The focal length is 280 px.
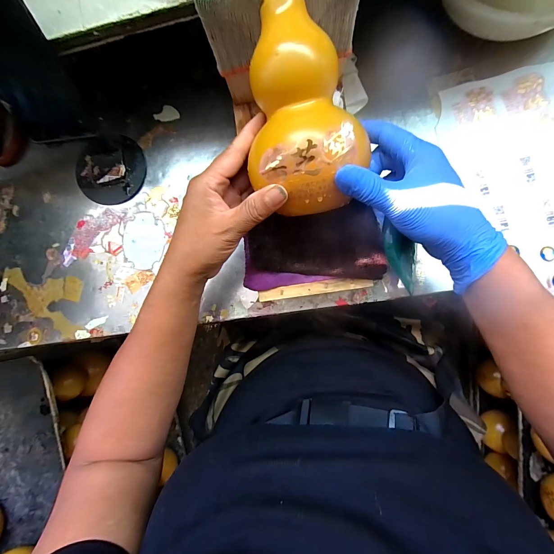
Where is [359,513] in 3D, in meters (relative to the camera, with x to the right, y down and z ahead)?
(0.049, 0.141, 0.170)

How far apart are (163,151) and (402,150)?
0.959ft

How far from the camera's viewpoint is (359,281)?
0.968 feet

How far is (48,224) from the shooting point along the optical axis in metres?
0.376

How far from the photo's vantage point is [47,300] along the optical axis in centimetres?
36.7

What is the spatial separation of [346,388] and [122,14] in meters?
0.404

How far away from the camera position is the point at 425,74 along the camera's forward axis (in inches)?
13.56

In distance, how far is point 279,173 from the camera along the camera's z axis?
21.0 centimetres

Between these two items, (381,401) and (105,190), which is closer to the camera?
(381,401)

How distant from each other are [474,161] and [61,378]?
0.754 meters

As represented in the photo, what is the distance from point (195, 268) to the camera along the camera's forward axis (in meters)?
0.242

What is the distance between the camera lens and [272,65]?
0.209 metres

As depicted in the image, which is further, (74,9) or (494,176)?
(494,176)

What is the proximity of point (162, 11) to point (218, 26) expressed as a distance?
0.172ft

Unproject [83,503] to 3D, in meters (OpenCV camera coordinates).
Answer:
(-0.152, 0.177, 0.222)

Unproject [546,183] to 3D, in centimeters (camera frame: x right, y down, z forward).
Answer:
(30.0, -10.4, 31.6)

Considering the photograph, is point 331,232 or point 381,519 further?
point 331,232

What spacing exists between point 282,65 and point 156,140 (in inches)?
8.98

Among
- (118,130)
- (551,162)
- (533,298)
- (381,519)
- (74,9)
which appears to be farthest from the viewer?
(118,130)

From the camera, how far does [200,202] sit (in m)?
0.234

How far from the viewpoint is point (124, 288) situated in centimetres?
36.0

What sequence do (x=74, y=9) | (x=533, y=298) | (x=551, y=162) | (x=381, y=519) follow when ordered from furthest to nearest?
(x=551, y=162), (x=74, y=9), (x=533, y=298), (x=381, y=519)

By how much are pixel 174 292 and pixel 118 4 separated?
24.5 centimetres
